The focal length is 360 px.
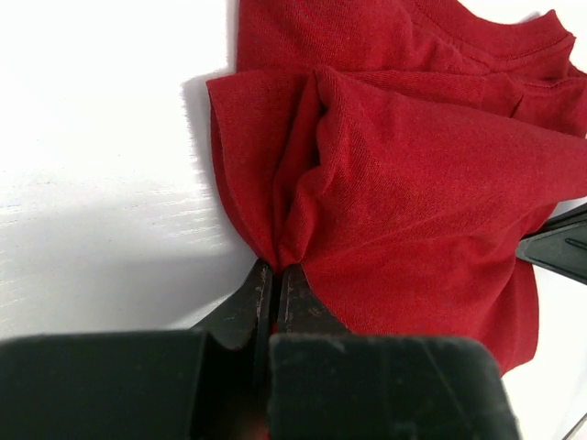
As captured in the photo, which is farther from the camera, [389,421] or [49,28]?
[49,28]

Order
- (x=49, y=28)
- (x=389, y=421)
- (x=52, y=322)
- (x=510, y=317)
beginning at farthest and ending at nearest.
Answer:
(x=510, y=317) → (x=52, y=322) → (x=49, y=28) → (x=389, y=421)

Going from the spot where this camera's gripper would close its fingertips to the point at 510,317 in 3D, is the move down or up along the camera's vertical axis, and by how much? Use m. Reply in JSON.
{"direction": "down", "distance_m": 0.047}

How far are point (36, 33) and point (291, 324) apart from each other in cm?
9.4

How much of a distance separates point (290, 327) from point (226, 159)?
2.51 inches

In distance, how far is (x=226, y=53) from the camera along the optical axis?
0.373 feet

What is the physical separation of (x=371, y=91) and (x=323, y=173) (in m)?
0.037

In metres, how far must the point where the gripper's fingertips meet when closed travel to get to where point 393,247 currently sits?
0.050

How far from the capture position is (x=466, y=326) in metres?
0.205

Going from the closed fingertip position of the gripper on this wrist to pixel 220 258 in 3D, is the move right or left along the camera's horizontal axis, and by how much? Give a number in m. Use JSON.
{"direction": "left", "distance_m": 0.023}

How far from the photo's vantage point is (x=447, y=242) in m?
0.181

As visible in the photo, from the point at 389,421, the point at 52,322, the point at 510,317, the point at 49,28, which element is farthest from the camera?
the point at 510,317

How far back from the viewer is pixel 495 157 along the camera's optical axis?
0.144 m

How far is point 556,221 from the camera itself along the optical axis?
9.73 inches

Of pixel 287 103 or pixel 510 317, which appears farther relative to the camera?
pixel 510 317

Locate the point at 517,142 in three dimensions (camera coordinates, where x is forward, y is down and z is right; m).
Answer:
(0.151, -0.035, 0.094)

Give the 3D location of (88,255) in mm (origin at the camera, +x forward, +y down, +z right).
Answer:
(109, 9, -64)

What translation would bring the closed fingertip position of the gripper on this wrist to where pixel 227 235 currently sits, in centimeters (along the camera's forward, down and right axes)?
(-1.6, -1.3, -2.0)

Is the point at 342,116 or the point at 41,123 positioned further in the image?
the point at 342,116

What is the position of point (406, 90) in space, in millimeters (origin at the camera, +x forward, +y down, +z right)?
(145, -55, 45)

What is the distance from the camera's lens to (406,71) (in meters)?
0.144

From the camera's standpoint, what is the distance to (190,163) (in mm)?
118

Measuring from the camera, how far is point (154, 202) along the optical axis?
11.5cm

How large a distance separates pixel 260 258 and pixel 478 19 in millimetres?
153

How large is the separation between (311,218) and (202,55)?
2.44 inches

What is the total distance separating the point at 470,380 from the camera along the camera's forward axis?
3.1 centimetres

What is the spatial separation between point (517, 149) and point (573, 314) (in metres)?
0.368
